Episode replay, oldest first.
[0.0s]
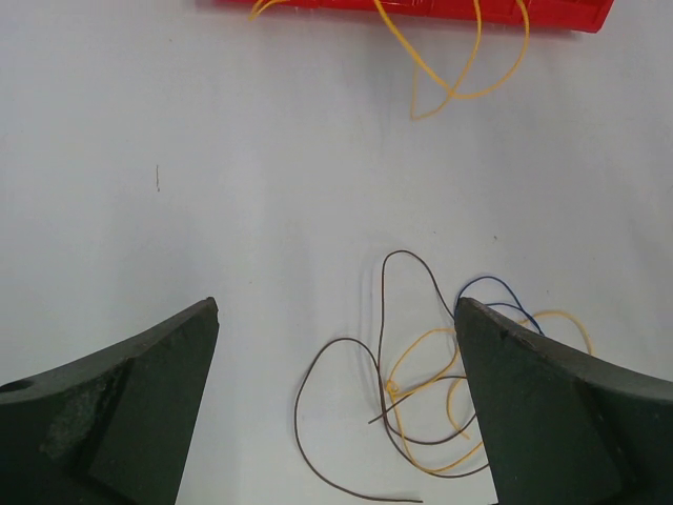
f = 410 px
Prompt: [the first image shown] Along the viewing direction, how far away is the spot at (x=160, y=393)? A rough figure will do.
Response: Roughly 10 centimetres.

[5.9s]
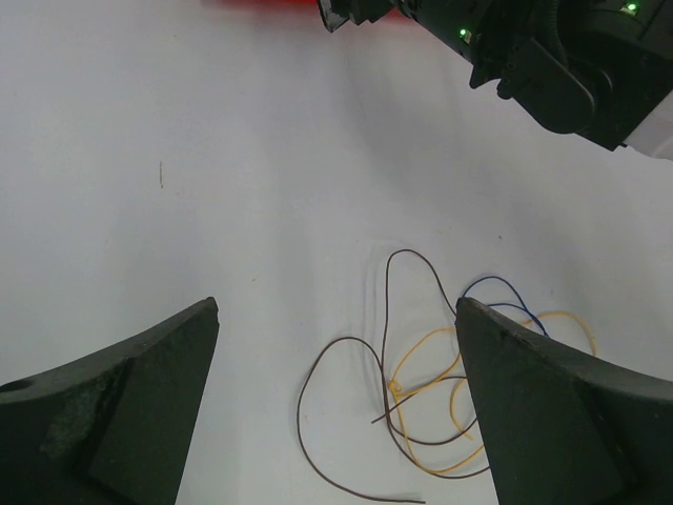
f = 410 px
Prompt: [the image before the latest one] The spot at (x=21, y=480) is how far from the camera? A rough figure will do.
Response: Roughly 6 centimetres.

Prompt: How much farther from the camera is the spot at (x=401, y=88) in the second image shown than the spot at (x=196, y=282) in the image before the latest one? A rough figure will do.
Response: 9 centimetres.

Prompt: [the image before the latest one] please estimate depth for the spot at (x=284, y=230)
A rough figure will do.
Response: Roughly 38 centimetres.

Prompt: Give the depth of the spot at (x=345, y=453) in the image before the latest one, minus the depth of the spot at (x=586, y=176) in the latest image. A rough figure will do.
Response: -13 centimetres.

